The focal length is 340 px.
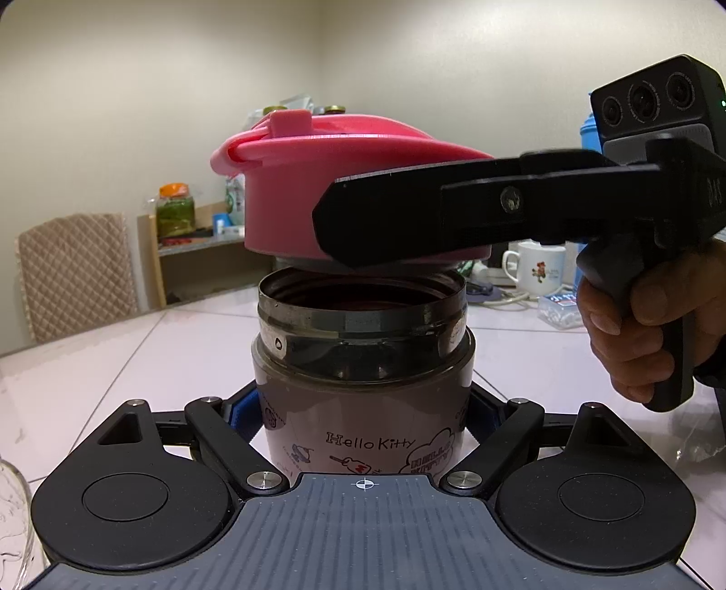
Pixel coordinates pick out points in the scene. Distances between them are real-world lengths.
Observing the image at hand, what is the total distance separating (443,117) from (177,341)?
108.7 centimetres

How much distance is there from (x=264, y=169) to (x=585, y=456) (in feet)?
0.344

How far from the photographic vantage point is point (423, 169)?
0.217 feet

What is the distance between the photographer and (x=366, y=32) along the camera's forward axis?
1.149 metres

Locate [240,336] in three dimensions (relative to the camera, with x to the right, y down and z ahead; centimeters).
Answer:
(-15.2, 4.5, 40.0)

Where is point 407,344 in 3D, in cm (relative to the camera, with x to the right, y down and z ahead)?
(1.1, 1.1, 8.7)

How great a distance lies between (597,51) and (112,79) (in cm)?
162.9

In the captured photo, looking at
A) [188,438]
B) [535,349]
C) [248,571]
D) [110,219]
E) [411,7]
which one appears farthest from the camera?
[411,7]

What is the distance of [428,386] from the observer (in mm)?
91

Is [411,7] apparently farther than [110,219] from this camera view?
Yes

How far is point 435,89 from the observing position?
103.7cm

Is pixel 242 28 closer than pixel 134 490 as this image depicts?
No

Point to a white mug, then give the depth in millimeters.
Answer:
(538, 268), 475 millimeters

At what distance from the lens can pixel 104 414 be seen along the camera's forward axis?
8.93 inches

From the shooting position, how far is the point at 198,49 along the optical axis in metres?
0.990

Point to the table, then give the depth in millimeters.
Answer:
(114, 363), 319 millimeters

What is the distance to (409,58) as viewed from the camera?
1063 millimetres

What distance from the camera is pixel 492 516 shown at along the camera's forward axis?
5.1cm

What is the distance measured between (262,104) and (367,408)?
1.525 meters
